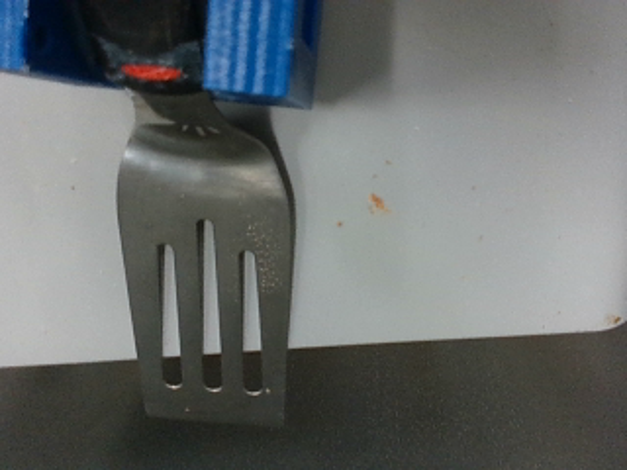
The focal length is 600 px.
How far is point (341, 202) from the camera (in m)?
0.14
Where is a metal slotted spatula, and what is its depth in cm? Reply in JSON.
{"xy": [196, 177], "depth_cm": 13.9}
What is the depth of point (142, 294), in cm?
15.8
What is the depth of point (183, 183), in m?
0.14
